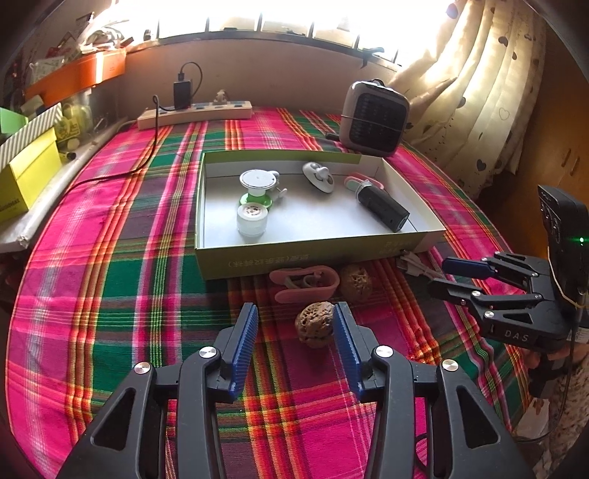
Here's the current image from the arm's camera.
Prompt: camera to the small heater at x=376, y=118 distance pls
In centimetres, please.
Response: Roughly 32.3 cm from the viewpoint.

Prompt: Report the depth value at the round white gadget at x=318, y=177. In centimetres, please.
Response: 24.6 cm.

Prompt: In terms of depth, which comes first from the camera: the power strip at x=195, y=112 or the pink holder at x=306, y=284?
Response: I'd say the pink holder.

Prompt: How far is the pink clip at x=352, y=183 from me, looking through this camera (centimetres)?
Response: 26.8 cm.

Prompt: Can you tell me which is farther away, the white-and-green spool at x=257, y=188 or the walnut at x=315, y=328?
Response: The white-and-green spool, it's more distant.

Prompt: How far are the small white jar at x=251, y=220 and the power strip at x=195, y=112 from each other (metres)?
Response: It's about 0.360 m.

